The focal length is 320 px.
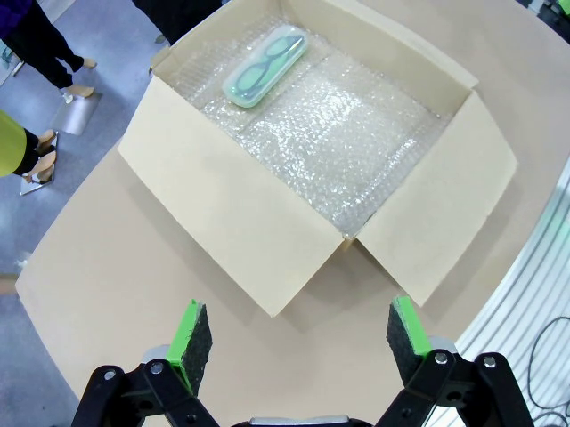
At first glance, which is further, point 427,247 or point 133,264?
point 133,264

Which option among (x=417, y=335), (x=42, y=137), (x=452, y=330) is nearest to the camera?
(x=417, y=335)

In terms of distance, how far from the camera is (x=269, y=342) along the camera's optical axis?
401 millimetres

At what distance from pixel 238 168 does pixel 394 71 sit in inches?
10.84

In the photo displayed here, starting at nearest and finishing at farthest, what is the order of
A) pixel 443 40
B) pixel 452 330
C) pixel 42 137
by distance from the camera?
pixel 452 330, pixel 443 40, pixel 42 137

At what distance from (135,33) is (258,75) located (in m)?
1.911

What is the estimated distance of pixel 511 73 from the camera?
44.1cm

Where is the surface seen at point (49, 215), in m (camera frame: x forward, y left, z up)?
(1.543, 1.383, 0.016)

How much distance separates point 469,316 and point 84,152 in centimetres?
193.1

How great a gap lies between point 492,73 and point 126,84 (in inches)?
72.83

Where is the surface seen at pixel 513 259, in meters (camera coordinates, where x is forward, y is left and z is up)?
(0.383, -0.331, -0.059)

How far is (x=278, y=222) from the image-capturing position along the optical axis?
1.121 ft

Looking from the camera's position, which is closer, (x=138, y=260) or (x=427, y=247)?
(x=427, y=247)

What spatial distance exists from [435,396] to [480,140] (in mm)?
355

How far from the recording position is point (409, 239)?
31.8 centimetres

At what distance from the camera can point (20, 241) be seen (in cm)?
154.4

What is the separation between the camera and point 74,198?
486mm

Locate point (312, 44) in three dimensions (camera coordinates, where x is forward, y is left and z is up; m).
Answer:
(0.476, -0.045, 0.287)

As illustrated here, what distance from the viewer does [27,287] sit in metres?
0.462

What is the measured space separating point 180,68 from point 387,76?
313mm

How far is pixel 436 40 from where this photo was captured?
470mm

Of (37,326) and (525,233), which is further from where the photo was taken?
(37,326)

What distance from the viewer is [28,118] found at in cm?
176.6
